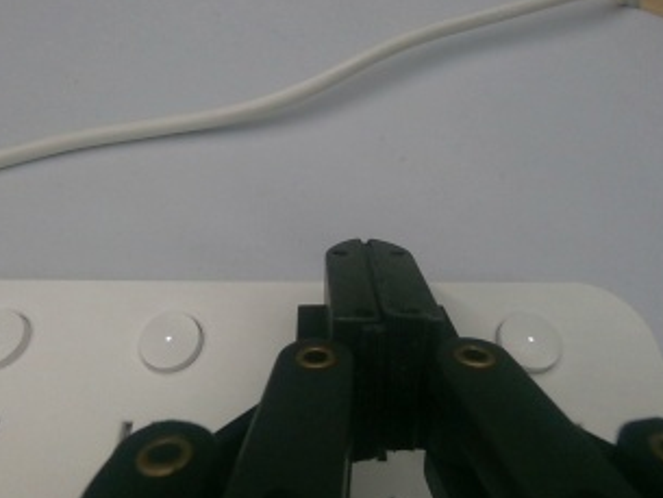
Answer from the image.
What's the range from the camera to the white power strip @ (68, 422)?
10.0 cm

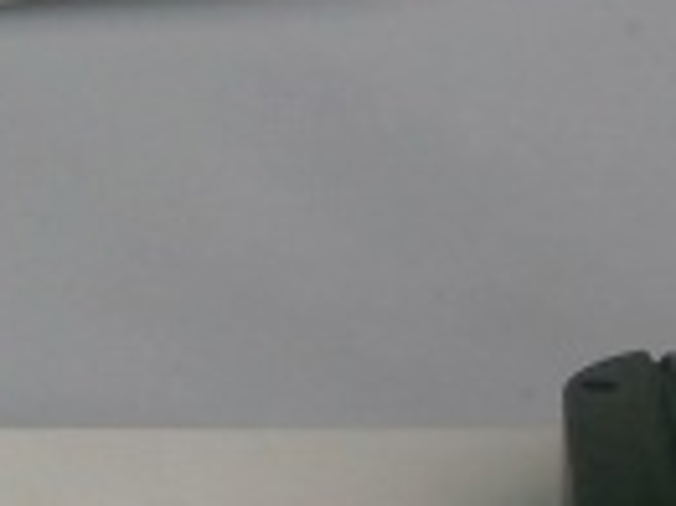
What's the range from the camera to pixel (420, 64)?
18.0 cm

